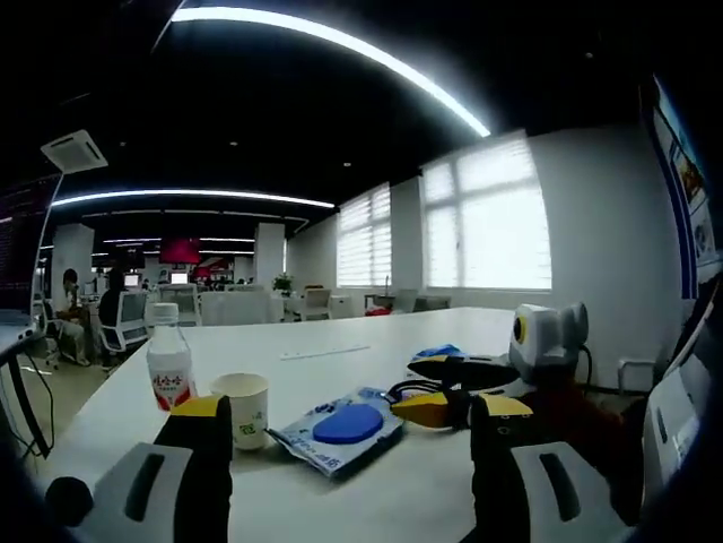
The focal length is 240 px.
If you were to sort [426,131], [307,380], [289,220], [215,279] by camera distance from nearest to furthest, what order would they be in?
1. [307,380]
2. [426,131]
3. [215,279]
4. [289,220]

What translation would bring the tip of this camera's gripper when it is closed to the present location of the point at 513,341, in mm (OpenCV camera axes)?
(167, 5, 83)

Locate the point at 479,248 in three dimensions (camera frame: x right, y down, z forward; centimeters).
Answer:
(139.3, -44.7, 242.8)

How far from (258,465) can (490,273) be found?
104.75 inches

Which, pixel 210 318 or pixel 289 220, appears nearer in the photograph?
pixel 210 318

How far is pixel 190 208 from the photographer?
4.226 metres

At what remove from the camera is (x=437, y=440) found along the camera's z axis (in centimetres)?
25.0

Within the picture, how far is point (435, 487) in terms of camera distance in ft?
0.547

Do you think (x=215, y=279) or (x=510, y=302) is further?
(x=215, y=279)

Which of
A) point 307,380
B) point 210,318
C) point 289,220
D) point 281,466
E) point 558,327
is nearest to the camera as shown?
point 558,327

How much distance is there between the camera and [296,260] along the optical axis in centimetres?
663.2

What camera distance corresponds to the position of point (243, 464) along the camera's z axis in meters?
0.192

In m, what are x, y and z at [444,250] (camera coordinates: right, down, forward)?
(1.113, -0.470, 2.854)

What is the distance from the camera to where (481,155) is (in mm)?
2272

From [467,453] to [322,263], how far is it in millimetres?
5627

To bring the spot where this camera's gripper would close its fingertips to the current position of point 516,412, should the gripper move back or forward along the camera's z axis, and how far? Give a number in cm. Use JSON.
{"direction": "back", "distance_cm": 5.0}

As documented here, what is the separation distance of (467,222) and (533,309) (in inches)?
108.49

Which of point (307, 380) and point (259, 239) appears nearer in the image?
point (307, 380)

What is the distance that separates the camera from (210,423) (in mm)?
67

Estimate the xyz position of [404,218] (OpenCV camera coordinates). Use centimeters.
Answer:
(73.3, -103.3, 344.7)

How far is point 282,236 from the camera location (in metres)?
5.720

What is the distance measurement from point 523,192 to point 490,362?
2.548 metres

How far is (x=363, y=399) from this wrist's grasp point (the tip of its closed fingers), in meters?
0.269

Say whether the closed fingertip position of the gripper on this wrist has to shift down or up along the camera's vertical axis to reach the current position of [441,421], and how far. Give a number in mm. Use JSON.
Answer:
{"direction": "down", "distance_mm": 58}

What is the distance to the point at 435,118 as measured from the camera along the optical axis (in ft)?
7.040

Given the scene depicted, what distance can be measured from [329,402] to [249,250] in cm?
594.2

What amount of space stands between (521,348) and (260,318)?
149.8cm
